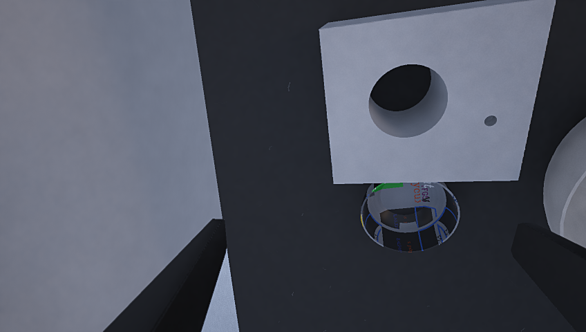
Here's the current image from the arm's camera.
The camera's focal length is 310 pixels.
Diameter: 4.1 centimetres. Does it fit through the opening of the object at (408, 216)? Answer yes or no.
yes
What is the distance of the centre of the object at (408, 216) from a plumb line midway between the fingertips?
12.3 centimetres
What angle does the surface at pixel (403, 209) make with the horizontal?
0 degrees
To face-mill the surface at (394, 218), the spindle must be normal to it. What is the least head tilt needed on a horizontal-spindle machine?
53 degrees
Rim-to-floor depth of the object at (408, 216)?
3.6 centimetres
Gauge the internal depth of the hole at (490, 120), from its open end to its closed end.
0.8 centimetres
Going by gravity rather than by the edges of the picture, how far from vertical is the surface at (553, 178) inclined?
12 degrees
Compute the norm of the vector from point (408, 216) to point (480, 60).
18.3 centimetres
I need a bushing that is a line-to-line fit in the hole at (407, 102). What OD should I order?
5.4 centimetres
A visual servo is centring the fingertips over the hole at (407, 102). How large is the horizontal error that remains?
2.9 centimetres
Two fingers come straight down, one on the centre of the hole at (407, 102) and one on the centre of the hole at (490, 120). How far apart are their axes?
5.9 centimetres
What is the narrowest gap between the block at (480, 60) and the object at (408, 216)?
0.8 centimetres
